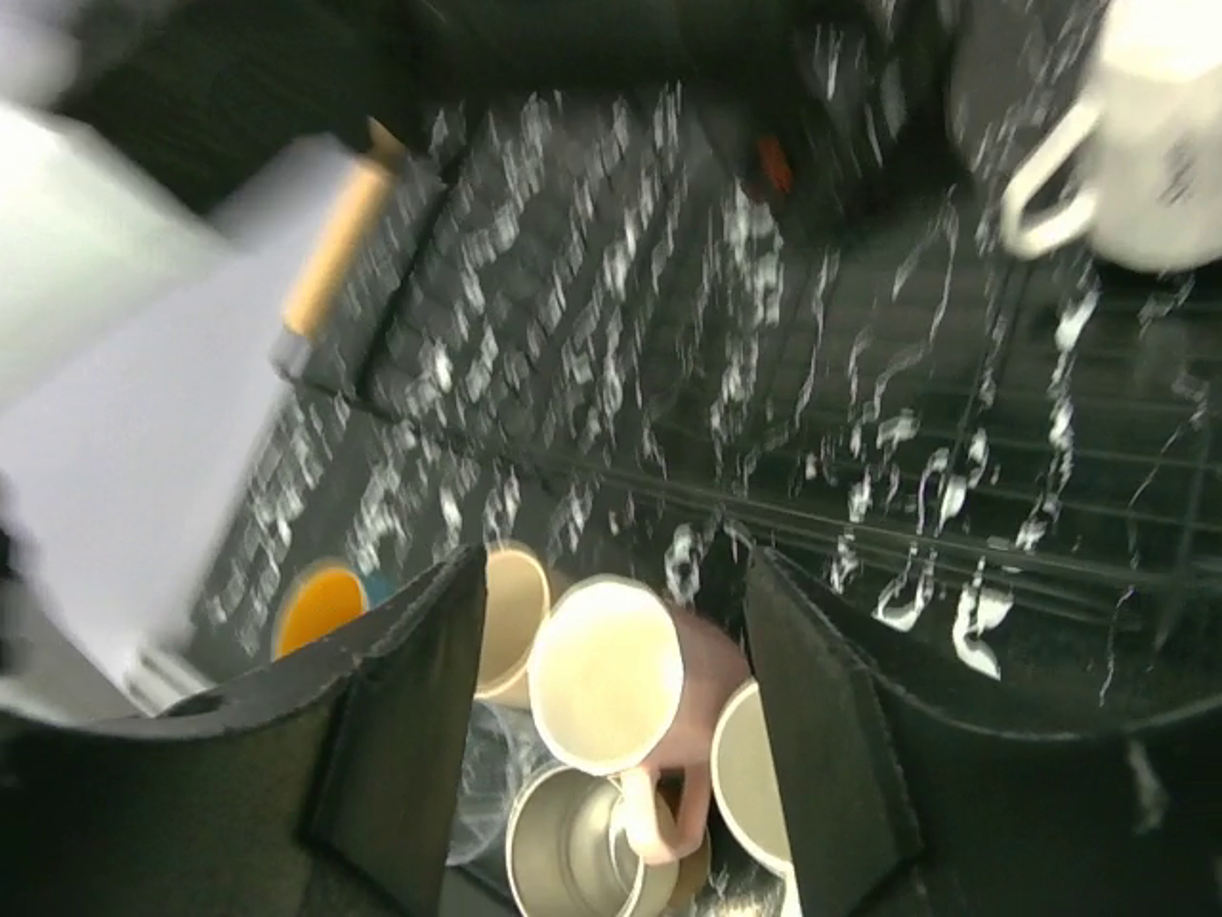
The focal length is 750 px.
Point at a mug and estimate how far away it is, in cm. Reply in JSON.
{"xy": [634, 677], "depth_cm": 33.9}
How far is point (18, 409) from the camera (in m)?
0.66
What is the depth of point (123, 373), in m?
0.71
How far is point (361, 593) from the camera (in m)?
0.45
